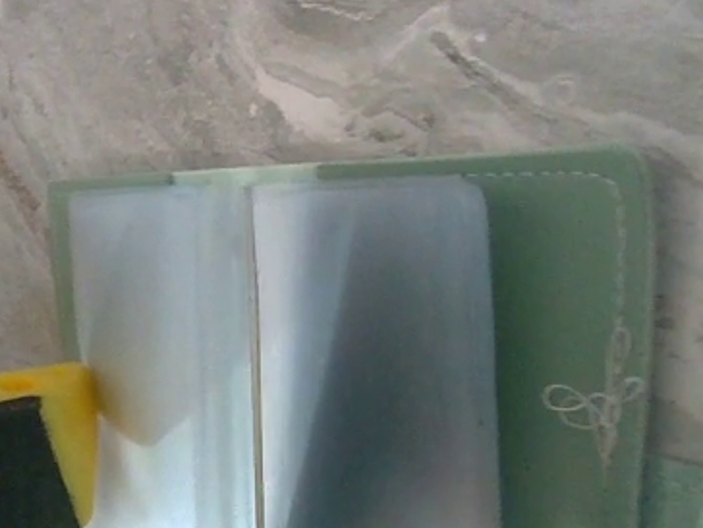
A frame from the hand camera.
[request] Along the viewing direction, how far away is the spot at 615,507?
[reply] ~11 cm
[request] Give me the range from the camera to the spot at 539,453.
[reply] ~12 cm
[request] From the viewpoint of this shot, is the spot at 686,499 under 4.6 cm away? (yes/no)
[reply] no
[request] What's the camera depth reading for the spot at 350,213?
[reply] ~12 cm
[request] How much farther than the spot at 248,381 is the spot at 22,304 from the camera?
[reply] ~9 cm
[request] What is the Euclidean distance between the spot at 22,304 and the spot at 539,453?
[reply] ~18 cm
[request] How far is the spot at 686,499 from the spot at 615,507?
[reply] ~1 cm
